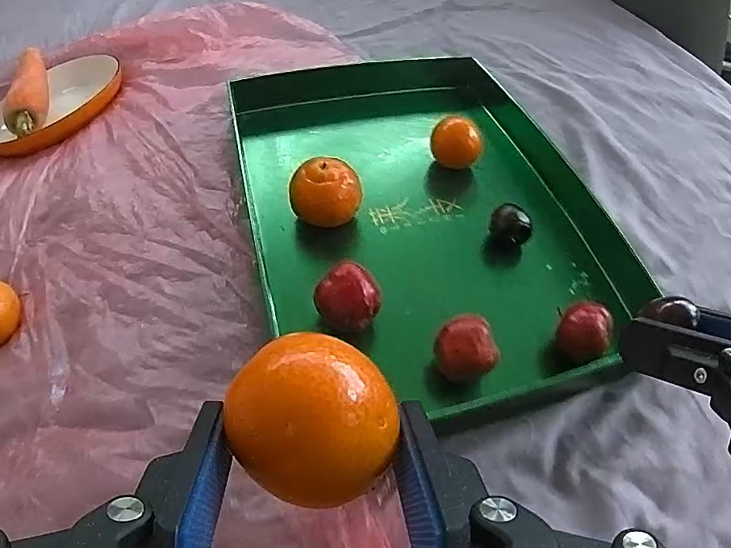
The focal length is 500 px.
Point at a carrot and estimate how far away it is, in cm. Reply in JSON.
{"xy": [24, 105], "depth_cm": 40.1}
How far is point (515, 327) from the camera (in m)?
0.26
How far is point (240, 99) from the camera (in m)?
0.39
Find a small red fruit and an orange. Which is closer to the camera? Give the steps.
Small red fruit: pixel (347, 294), depth ≈ 24.8 cm
Orange: pixel (311, 414), depth ≈ 9.9 cm
Compare the depths: 9.9 < 24.8
Closer: orange
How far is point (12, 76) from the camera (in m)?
0.50
